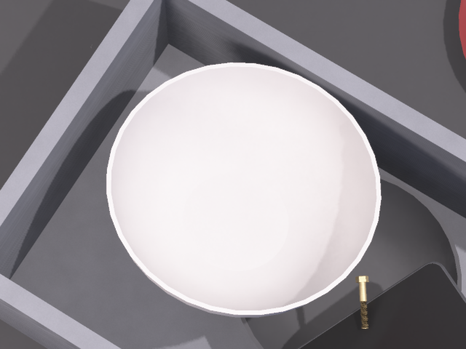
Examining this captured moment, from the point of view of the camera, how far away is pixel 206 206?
1.213 meters

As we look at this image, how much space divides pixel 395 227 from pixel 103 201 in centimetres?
21.7

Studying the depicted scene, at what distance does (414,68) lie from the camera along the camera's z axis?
4.285 feet

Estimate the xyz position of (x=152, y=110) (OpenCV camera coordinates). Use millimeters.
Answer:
(-56, -45, 1184)

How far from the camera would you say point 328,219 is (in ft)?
3.943

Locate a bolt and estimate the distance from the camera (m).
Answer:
[362, 298], 1.172 m

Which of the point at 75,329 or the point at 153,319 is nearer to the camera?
the point at 75,329

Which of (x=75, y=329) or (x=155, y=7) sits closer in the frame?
(x=75, y=329)

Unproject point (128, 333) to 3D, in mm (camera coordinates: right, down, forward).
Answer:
(-76, 116, 1245)

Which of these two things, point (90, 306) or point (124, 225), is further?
point (90, 306)

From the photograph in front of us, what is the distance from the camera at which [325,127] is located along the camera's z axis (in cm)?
120.3

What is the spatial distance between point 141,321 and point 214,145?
0.141m

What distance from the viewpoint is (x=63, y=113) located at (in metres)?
1.168

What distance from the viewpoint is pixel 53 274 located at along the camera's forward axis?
49.49 inches

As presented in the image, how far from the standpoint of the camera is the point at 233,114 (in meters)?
1.219

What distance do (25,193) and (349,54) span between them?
0.966ft

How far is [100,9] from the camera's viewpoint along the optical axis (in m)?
1.318

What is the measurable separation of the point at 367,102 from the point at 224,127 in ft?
0.365
